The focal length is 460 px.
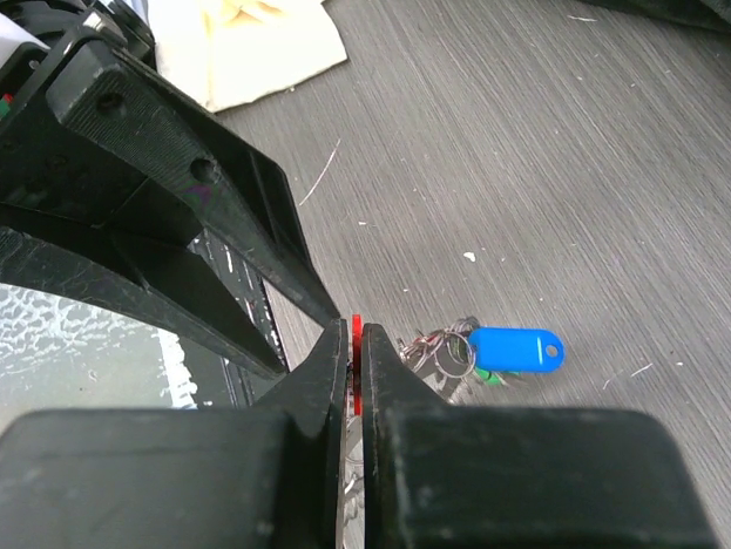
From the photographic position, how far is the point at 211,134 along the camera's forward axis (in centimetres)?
16.5

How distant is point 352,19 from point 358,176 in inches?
7.51

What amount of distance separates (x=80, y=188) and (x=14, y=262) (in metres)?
0.031

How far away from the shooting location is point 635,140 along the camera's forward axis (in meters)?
0.376

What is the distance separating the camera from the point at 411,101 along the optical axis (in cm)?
45.5

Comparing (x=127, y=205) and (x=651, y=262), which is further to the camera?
(x=651, y=262)

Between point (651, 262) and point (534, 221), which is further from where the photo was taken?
point (534, 221)

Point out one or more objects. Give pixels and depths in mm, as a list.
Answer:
- blue tag (515, 348): 228 mm

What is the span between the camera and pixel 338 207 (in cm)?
45.2

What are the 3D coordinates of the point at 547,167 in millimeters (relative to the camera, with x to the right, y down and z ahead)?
(156, -92, 395)

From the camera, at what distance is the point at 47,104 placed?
4.99 inches

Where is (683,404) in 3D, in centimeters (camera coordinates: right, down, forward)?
(22.4, 9.1, 32.2)

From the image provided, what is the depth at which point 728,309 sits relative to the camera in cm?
32.8

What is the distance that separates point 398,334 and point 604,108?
0.857 ft

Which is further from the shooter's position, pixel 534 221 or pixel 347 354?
pixel 534 221

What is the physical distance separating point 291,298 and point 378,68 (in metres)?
0.376

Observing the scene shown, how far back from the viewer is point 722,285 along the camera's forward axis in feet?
1.090

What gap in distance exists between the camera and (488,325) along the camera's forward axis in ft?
1.258
